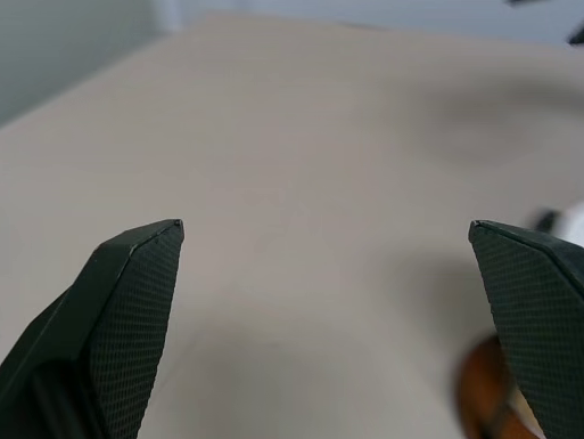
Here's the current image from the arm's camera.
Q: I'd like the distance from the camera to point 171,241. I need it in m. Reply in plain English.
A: The z-distance from the camera to point 171,241 is 0.095 meters.
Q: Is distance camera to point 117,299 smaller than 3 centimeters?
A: no
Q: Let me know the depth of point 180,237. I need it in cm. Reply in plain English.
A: Point 180,237 has a depth from the camera of 10.2 centimeters.
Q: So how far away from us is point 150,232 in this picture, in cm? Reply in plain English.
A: The estimated depth of point 150,232 from the camera is 8.7 centimeters.
